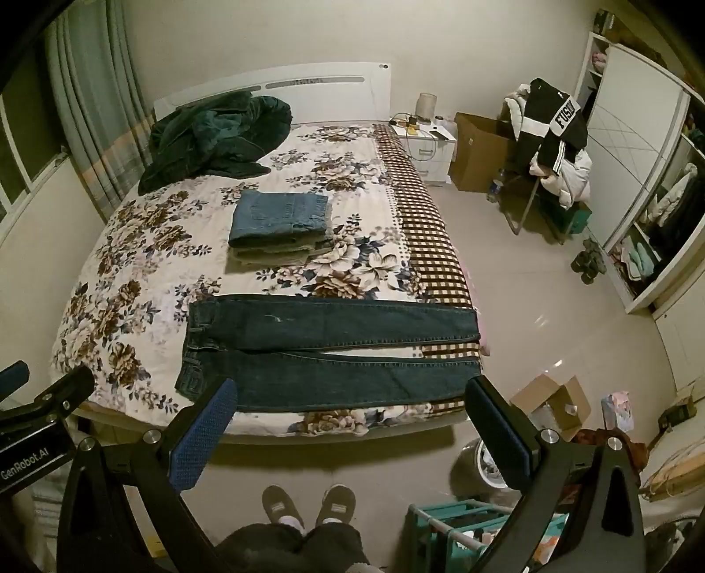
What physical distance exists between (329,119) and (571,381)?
260.3cm

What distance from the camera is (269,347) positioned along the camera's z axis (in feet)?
2.679

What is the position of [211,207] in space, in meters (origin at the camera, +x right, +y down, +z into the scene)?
(-0.711, -0.474, 1.222)

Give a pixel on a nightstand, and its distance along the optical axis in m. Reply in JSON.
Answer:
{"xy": [429, 141], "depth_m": 1.943}

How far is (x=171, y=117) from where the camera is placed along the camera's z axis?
5.060ft

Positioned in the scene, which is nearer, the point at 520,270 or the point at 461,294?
the point at 461,294

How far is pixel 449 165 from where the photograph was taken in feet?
7.146

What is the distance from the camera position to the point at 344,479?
1043 millimetres

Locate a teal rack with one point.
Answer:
[463,529]

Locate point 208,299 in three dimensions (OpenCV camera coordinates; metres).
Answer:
(-0.519, 0.003, 0.907)

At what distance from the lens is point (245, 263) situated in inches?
39.58

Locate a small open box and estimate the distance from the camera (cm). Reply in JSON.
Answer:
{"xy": [550, 405], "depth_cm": 115.7}

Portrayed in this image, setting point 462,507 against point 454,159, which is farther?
point 454,159

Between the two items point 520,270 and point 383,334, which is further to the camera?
point 520,270

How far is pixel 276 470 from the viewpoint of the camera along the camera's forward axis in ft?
3.435

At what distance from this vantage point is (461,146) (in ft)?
6.894

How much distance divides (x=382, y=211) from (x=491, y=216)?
162.7 centimetres

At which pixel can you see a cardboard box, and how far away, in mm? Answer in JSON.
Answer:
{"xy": [480, 149], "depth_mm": 1941}

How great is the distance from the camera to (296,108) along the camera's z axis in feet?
6.002

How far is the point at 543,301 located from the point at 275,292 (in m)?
1.903

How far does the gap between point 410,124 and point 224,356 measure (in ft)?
7.490
